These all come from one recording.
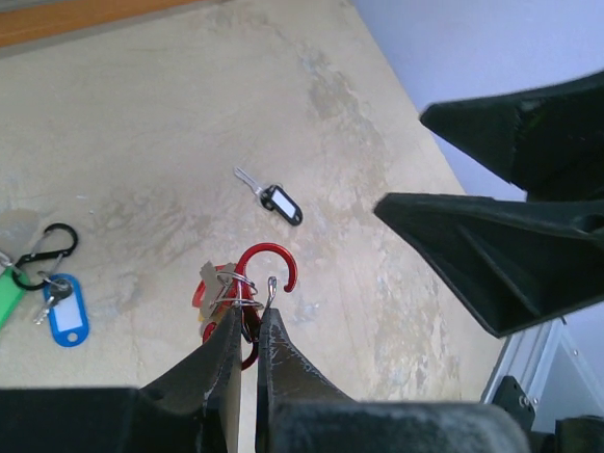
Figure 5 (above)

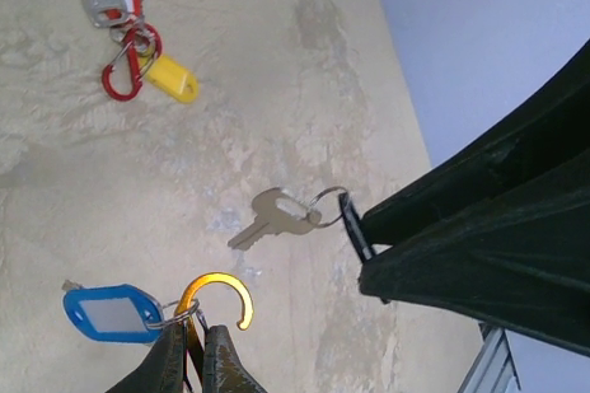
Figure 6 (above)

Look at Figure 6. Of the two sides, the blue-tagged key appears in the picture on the left.
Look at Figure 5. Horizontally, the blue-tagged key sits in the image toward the left.
